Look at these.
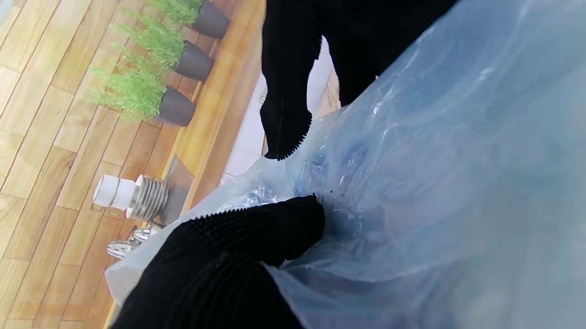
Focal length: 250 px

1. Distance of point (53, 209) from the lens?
about 32.8 centimetres
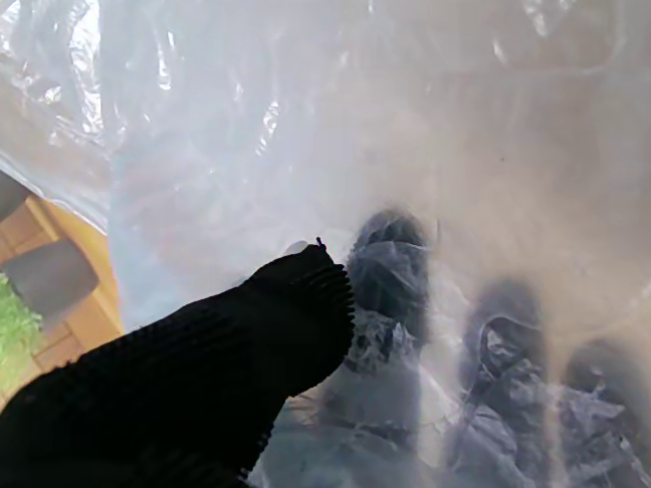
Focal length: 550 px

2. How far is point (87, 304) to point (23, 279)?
about 4.6 centimetres
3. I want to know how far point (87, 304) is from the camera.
about 37.8 centimetres
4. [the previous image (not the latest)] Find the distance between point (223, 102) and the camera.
about 43.5 centimetres
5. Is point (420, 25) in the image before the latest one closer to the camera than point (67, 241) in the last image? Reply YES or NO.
YES
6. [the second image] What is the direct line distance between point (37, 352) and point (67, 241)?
about 7.9 centimetres
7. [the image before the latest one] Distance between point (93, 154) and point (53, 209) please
about 8.6 centimetres
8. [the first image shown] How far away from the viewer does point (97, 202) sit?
about 35.2 centimetres
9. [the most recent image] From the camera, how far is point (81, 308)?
about 37.7 centimetres
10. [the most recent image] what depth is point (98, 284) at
about 38.3 centimetres
